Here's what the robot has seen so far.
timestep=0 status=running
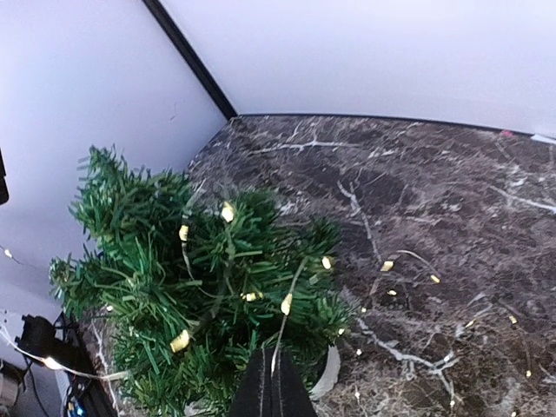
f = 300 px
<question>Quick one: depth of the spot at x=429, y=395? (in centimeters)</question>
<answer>The depth is 22.6 cm.</answer>
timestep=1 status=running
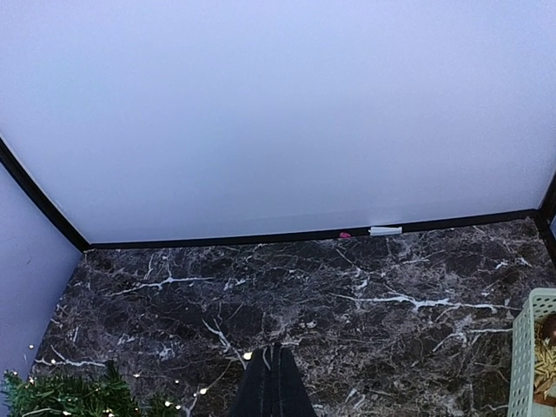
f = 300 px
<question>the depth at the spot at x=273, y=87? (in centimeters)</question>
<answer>The depth is 39.5 cm.</answer>
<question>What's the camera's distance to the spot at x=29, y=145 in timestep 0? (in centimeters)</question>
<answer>Estimated at 52.7 cm.</answer>
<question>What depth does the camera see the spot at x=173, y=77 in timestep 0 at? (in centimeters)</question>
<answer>About 74.5 cm.</answer>
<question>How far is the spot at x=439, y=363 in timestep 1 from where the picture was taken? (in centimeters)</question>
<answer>33.5 cm or so.</answer>
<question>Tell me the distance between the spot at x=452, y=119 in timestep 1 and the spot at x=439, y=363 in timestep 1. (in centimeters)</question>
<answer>It comes to 35.7 cm.</answer>
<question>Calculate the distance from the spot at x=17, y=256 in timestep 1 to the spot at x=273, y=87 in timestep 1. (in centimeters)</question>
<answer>73.5 cm or so.</answer>
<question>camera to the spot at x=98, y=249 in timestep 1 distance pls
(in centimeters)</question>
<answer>74.4 cm.</answer>
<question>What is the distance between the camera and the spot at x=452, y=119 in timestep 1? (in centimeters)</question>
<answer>Maybe 37.6 cm.</answer>
